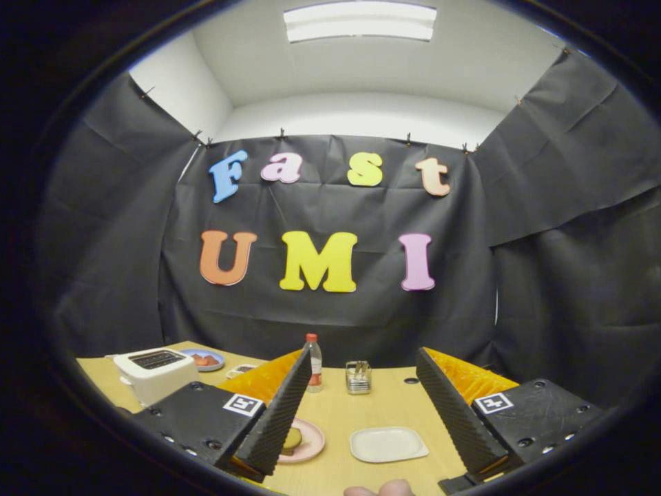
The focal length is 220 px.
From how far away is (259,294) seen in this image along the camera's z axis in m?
0.985

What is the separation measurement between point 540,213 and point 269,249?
1245 millimetres

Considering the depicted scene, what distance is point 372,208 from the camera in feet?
3.576

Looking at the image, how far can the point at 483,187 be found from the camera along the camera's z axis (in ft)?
3.405

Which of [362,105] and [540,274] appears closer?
[540,274]

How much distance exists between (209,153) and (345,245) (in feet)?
3.820

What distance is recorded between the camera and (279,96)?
1506mm

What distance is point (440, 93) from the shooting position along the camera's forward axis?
1402 mm

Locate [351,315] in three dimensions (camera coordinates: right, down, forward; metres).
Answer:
(0.086, 0.343, 0.947)

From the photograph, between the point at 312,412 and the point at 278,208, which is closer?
the point at 312,412

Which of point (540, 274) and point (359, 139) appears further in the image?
point (359, 139)

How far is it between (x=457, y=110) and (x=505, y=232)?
1.428 metres

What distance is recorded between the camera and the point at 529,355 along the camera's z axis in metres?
0.514

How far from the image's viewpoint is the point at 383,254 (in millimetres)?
1020

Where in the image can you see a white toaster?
(155, 372)

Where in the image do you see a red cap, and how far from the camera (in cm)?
(312, 337), 59.7 cm

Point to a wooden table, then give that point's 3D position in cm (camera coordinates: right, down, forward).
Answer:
[337,413], at (-1.1, 48.0, 40.8)

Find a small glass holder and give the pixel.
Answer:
(358, 377)

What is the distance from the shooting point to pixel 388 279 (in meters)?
0.980

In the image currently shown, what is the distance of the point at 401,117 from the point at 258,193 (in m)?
1.184

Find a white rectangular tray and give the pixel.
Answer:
(387, 444)

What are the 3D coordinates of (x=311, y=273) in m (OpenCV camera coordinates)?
(-0.089, 0.134, 1.013)

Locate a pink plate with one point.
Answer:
(307, 442)
